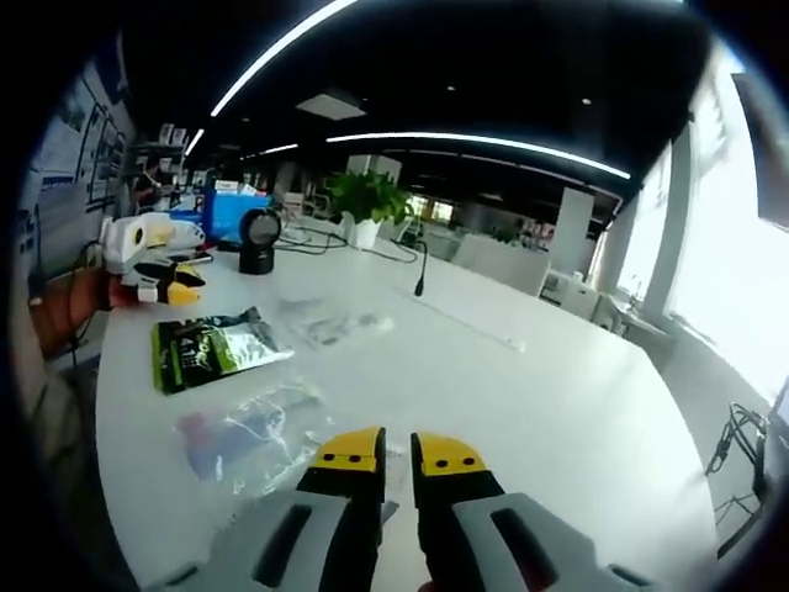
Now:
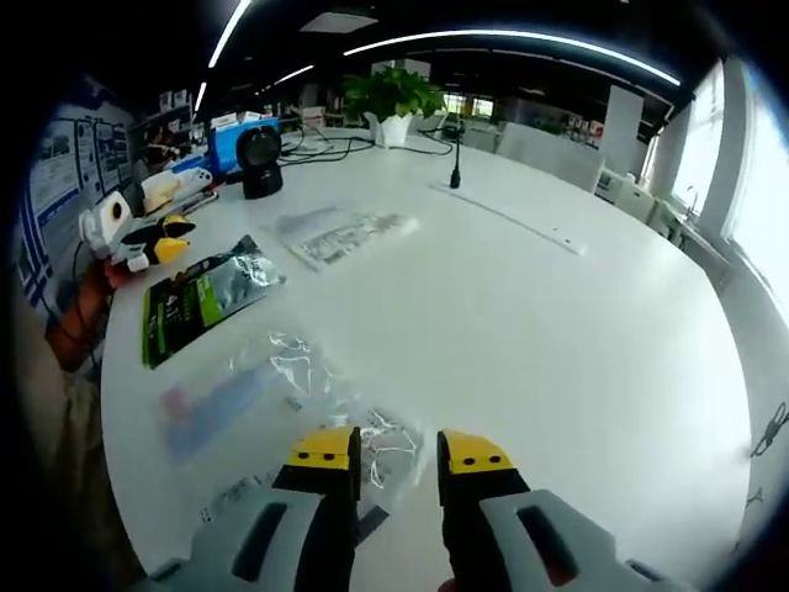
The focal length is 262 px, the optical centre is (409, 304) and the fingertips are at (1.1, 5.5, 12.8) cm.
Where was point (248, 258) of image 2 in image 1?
[257, 327]
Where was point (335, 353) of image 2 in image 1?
[334, 415]
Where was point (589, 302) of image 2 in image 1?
[528, 385]
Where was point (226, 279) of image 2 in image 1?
[240, 339]
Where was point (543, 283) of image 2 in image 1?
[490, 372]
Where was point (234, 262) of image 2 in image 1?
[246, 327]
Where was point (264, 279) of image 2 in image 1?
[275, 347]
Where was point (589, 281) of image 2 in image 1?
[529, 370]
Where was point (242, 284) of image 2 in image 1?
[256, 347]
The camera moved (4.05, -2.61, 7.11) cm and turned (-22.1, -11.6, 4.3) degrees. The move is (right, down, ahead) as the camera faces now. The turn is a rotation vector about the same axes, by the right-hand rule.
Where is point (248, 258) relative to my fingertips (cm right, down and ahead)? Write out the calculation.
In image 1: (257, 327)
Lens distortion: too large to triangulate
Depth by eye ≈ 23.6 cm
Right of the camera ≈ -17.0 cm
Down from the camera ≈ -4.9 cm
Offset = (right, down, depth) − fingertips = (-17.0, -4.9, 23.6) − (1.1, 5.5, 12.8) = (-18.1, -10.4, 10.8) cm
Between the fingers? no
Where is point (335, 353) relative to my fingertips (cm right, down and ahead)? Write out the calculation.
In image 1: (334, 415)
Lens distortion: small
With the camera's turn undone = (334, 415) rotated by (22.1, 11.6, -4.3) degrees = (397, 309)
Shift in x = 397 − 335 = 62 px
Pixels from centre = 397 − 409 = -12 px
Depth = (focal length × move right − pixels from centre × move ahead) ÷ shift = (262 × 4.05 − (-12) × 7.11) ÷ 62 = (1061.1 − (-85.32)) ÷ 62 = 1146.42 ÷ 62 = 18.5 cm
Right of the camera ≈ -5.4 cm
Down from the camera ≈ 3.6 cm
Offset = (right, down, depth) − fingertips = (-5.4, 3.6, 18.5) − (1.1, 5.5, 12.8) = (-6.5, -1.9, 5.7) cm
Between the fingers? no
